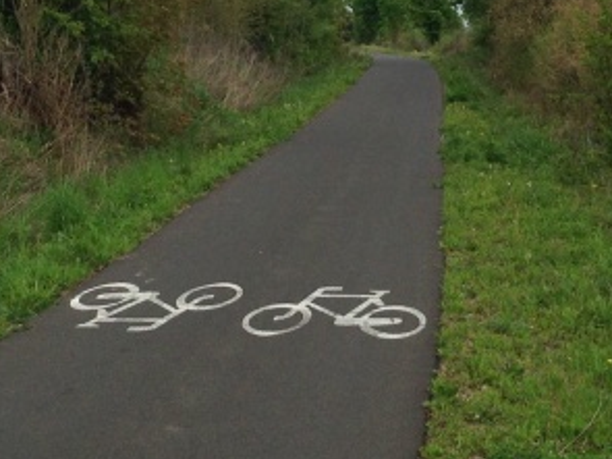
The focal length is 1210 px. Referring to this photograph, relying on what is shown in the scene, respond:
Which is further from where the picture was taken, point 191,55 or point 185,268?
point 191,55

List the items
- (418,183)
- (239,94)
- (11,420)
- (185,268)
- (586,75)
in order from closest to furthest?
(11,420), (185,268), (418,183), (586,75), (239,94)

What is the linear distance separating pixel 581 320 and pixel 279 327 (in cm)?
206

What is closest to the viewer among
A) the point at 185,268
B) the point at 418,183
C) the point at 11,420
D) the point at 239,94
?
the point at 11,420

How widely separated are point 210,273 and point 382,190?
5174 millimetres

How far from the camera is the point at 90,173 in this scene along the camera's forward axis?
15.1 metres

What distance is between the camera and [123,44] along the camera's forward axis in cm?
1787

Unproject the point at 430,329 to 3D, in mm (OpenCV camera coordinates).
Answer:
(851, 670, 8361)

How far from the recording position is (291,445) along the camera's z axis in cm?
611

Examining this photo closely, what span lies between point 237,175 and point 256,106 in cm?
1135

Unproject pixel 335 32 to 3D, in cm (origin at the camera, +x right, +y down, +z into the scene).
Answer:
(133, -907, 5494)

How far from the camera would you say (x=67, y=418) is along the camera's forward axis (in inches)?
259

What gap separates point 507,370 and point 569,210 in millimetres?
5680

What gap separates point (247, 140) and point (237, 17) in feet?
41.4

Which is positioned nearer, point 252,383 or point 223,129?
point 252,383

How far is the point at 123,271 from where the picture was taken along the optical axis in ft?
34.0

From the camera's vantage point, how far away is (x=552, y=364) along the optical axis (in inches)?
288

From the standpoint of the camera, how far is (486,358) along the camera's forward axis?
7455 millimetres

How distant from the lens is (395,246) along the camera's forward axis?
1133cm

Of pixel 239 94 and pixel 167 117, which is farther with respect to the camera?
pixel 239 94

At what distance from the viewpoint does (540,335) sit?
26.3ft

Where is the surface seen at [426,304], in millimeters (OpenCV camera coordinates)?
(894, 544, 9071)

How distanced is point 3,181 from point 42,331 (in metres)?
5.20
